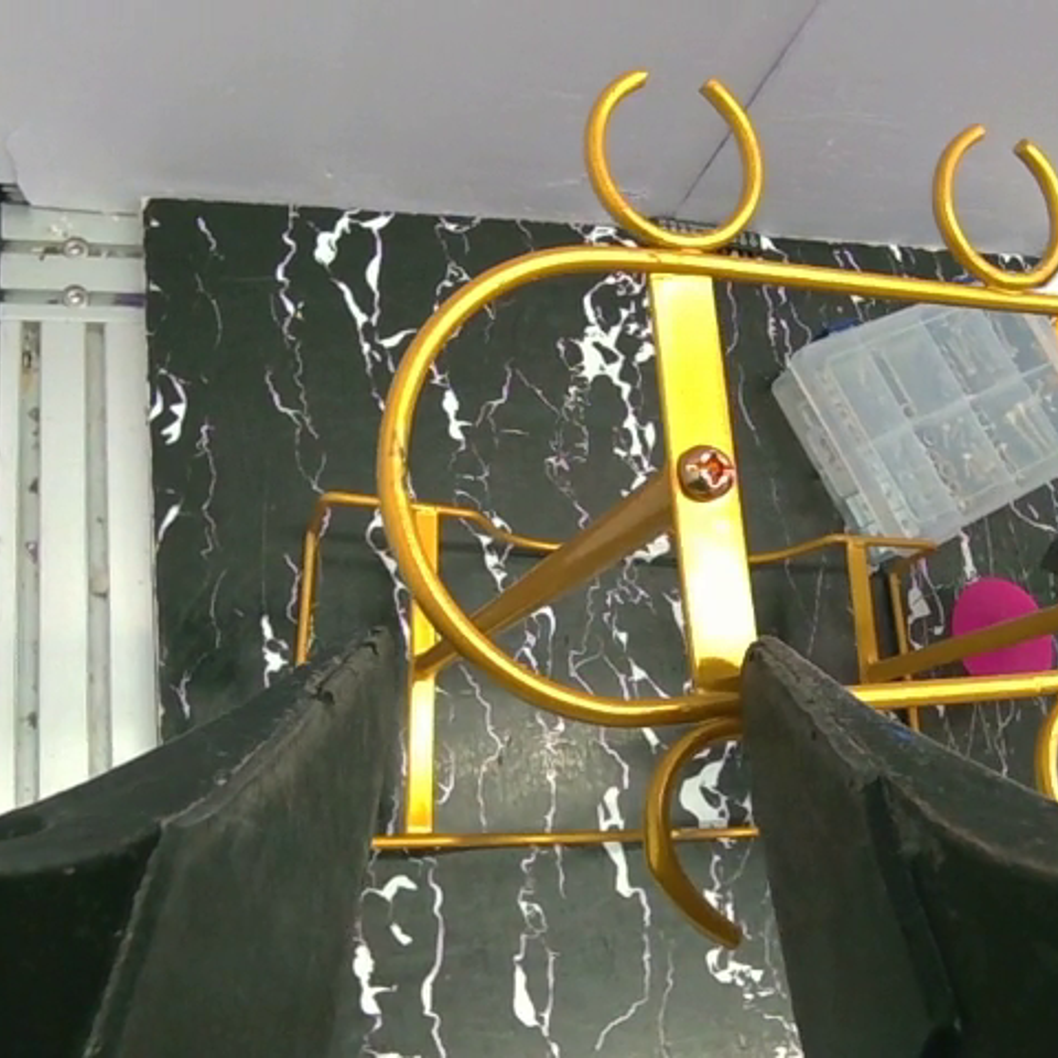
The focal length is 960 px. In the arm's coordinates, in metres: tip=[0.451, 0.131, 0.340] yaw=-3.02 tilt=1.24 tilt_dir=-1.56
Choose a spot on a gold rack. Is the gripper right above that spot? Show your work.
Gold rack: pixel (686, 505)
Going straight down, the gripper lands at: (348, 804)
Gap right in the picture ≈ 0.018 m
Gap up in the picture ≈ 0.023 m
Picture right, in the arm's axes = (cos(yaw), sin(yaw)) = (cos(-3.02), sin(-3.02)) = (-0.993, -0.121)
Picture up, in the arm's axes = (-sin(yaw), cos(yaw)) = (0.121, -0.993)
Move = gap right × picture right + gap up × picture up = 0.018 × (-0.993, -0.121) + 0.023 × (0.121, -0.993) = (-0.015, -0.025) m
New position = tip + move = (0.451, 0.131) + (-0.015, -0.025) = (0.436, 0.106) m
Length of the move = √((-0.015)² + (-0.025)²) = 0.029 m
Lined up (within 0.02 m)? 0.029 ≥ 0.02, so no
